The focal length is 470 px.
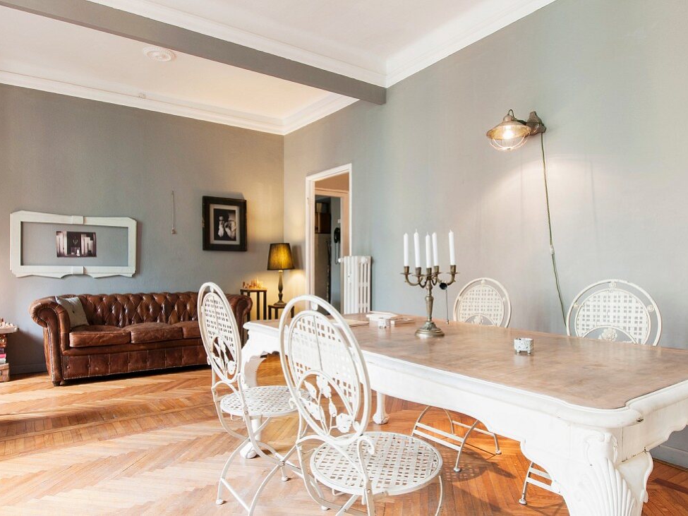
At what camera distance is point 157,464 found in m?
2.54

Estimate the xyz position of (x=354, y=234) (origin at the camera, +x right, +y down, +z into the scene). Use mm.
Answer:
(118, -270, 5259)

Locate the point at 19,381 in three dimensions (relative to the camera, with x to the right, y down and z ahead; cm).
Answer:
(-307, 117, 438)

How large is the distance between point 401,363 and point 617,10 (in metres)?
2.73

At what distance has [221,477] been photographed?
214 cm

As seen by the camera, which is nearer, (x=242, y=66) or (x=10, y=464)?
(x=10, y=464)

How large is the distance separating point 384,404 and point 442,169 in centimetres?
209

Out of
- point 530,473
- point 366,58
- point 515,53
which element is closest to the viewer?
point 530,473

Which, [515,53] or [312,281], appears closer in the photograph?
[515,53]

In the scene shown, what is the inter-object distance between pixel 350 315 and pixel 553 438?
183 cm

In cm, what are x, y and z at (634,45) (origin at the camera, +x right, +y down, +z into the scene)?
(174, -127, 282)

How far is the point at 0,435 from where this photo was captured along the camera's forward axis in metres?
2.97

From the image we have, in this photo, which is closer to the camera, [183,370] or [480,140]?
[480,140]

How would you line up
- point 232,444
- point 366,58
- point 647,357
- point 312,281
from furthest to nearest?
point 312,281 > point 366,58 > point 232,444 > point 647,357

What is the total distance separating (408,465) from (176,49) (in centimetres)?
348

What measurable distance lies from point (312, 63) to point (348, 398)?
3.64 metres

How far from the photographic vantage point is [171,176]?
5.62 metres

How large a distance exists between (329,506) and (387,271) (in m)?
3.31

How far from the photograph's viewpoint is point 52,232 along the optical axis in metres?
4.90

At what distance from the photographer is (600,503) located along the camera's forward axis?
43.2 inches

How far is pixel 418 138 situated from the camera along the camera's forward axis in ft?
14.4

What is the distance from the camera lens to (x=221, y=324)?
2.07 metres

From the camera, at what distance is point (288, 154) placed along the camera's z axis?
6.42 meters
